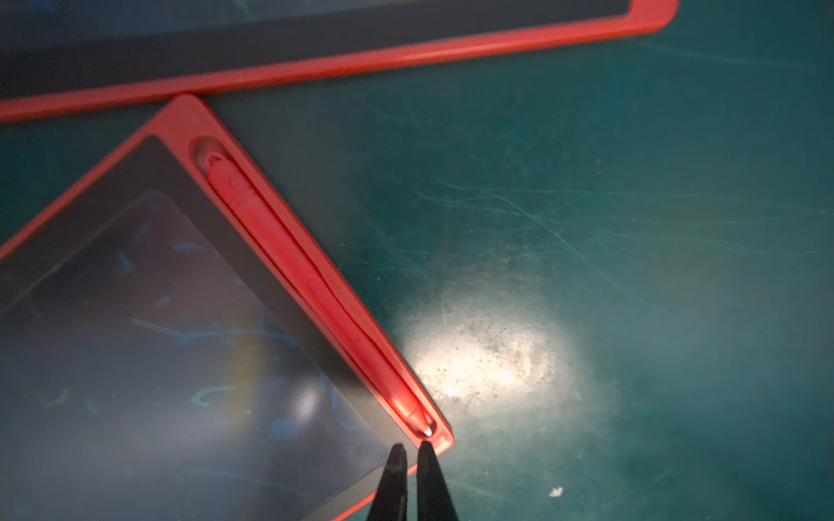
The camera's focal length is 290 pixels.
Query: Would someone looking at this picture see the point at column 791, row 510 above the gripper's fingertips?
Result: no
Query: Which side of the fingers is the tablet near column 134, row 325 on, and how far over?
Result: 8.9 cm to the left
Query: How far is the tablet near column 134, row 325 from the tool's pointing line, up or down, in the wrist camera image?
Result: 3.5 cm up
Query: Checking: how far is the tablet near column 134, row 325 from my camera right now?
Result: 9.3 cm
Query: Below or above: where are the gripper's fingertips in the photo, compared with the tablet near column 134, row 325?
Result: below
